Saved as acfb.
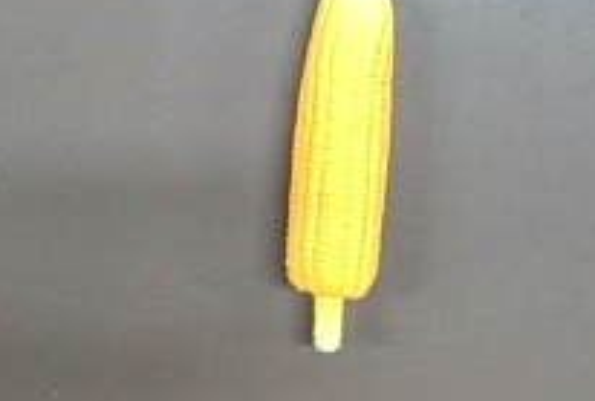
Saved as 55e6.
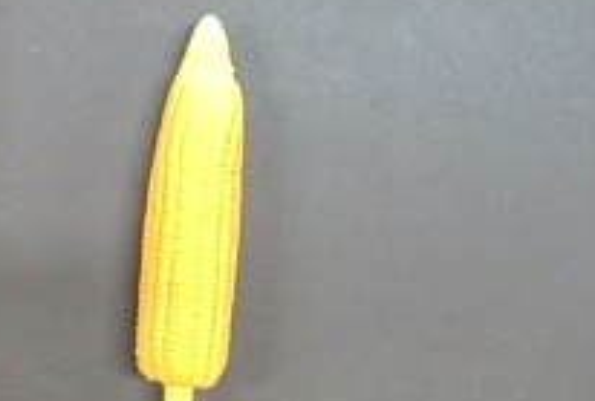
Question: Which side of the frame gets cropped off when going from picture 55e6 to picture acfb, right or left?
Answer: Right

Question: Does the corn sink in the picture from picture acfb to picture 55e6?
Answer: Yes

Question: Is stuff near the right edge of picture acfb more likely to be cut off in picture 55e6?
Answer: No

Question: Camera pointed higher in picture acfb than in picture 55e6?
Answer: No

